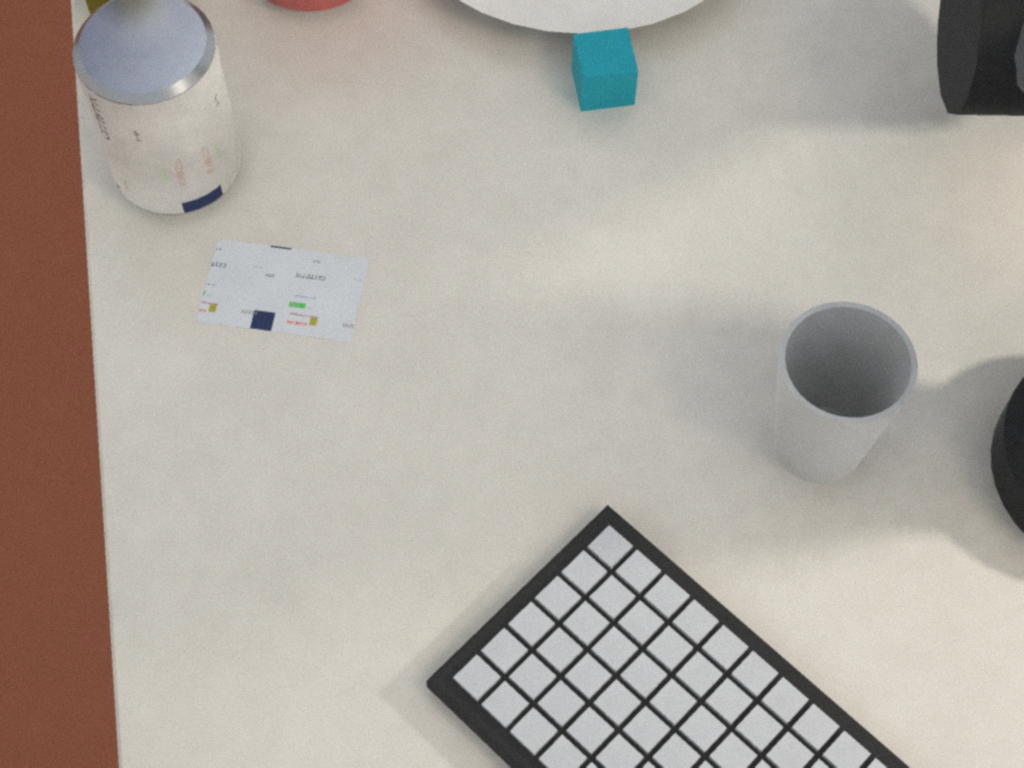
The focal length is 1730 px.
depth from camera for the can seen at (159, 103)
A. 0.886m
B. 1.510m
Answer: A
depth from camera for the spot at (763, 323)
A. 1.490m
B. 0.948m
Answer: B
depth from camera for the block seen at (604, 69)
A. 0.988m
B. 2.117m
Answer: A
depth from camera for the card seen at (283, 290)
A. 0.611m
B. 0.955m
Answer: B
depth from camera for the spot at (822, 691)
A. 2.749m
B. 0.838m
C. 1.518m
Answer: B
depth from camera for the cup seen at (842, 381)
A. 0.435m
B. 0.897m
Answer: B
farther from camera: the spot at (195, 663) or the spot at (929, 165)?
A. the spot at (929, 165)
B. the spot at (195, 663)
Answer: A
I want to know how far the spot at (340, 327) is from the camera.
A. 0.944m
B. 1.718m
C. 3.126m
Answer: A
